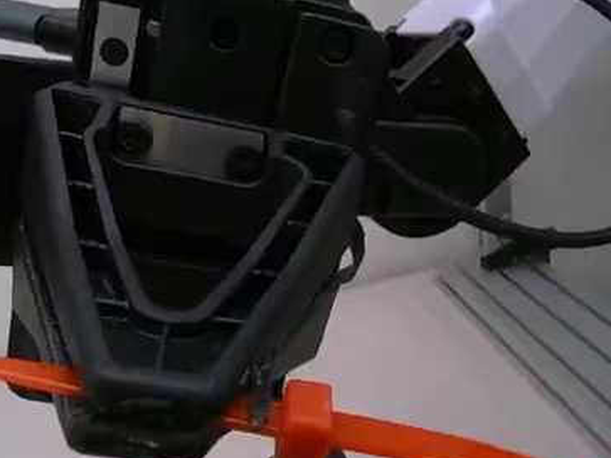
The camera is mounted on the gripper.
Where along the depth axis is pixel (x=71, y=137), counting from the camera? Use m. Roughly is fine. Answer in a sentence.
Pixel (x=71, y=137) lies at roughly 0.11 metres from the camera.
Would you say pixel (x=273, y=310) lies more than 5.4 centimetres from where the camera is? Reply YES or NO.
YES
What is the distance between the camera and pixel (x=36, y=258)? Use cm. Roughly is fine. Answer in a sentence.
Relative to the camera, pixel (x=36, y=258) sits at a depth of 11 centimetres.
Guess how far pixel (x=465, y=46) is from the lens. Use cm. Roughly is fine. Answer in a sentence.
Looking through the camera, pixel (x=465, y=46) is about 24 centimetres away.
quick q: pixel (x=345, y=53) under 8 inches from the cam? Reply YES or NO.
YES
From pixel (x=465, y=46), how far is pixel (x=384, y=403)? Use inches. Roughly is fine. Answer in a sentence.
Measured point to point, pixel (x=465, y=46) and pixel (x=384, y=403) are 20 inches apart.
